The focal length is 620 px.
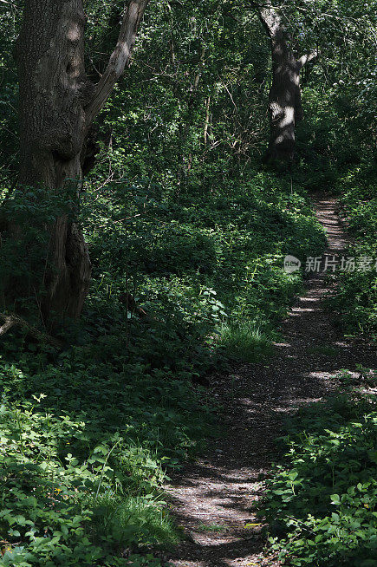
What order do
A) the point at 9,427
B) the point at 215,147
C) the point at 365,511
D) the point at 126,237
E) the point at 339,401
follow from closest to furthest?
the point at 365,511, the point at 9,427, the point at 339,401, the point at 126,237, the point at 215,147

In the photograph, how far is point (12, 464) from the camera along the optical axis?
150 inches

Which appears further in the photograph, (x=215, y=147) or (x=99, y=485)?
(x=215, y=147)

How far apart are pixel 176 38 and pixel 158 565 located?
11374 millimetres

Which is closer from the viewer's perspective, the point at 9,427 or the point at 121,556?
the point at 121,556

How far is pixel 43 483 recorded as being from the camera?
149 inches

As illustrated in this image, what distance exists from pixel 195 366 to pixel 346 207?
11.7 metres

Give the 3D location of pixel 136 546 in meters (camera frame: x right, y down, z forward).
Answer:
(-0.31, 1.58, 3.77)

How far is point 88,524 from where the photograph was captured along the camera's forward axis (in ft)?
12.3

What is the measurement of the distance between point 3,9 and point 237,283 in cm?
673

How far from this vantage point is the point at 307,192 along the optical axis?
19644 millimetres

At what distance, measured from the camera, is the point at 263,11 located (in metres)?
17.3

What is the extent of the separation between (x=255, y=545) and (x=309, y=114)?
28.2 m

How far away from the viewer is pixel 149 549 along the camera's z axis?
3902mm

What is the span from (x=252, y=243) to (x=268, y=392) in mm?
5292

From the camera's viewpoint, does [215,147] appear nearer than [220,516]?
No

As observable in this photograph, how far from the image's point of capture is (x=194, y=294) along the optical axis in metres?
8.92

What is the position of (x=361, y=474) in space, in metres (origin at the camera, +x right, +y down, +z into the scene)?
(1.12, 1.23, 4.02)

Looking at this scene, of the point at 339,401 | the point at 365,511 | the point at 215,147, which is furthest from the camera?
the point at 215,147

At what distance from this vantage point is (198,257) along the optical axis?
10.4 m

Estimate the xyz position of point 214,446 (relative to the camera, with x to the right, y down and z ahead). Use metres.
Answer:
(0.24, 1.54, 5.87)

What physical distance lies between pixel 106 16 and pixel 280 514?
408 inches

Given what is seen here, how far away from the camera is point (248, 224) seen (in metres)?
13.3
